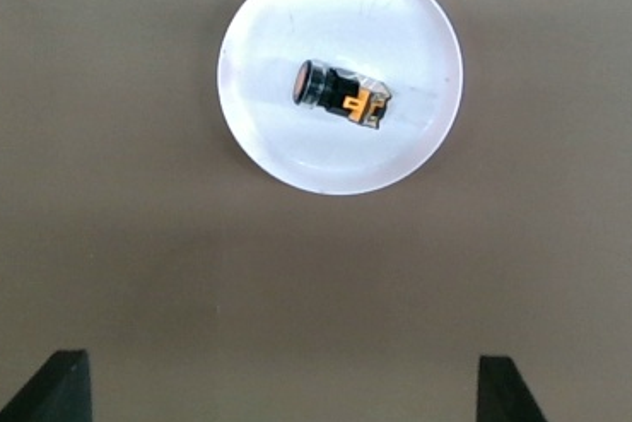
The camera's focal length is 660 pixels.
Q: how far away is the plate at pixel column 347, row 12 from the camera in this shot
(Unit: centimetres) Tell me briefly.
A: Around 50.2 cm.
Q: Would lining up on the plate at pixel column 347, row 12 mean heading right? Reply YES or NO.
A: YES
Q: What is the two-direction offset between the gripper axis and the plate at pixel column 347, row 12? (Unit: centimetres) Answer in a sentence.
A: Shift 2.4 cm right and 11.0 cm up.
